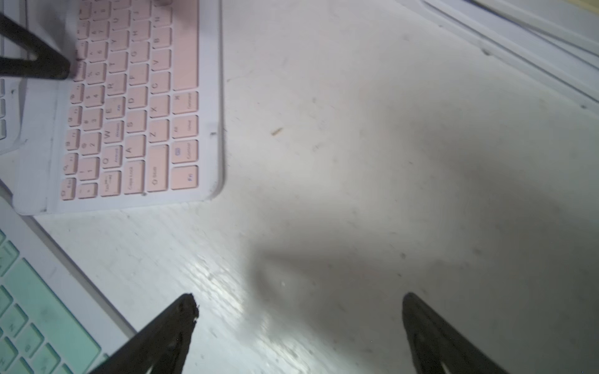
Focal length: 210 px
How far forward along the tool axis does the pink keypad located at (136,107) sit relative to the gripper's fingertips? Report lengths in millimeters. 95
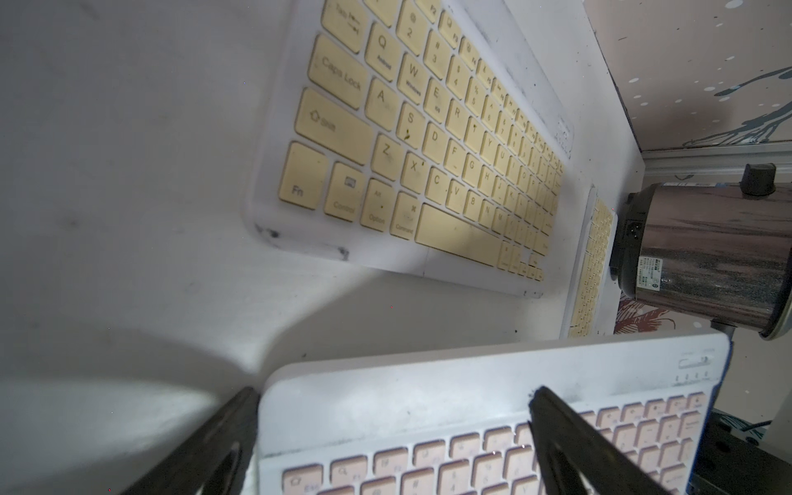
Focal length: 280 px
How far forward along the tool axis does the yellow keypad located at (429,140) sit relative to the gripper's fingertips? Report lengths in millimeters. 73
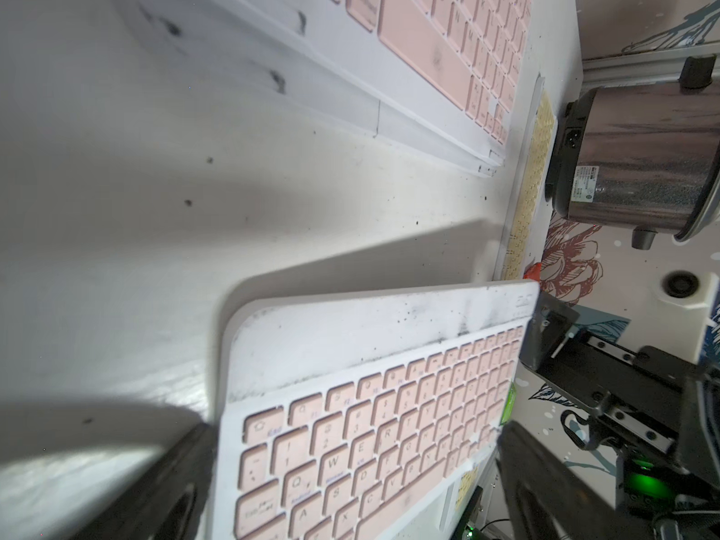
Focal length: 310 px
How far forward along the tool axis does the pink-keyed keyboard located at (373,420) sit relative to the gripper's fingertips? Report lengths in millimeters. 29
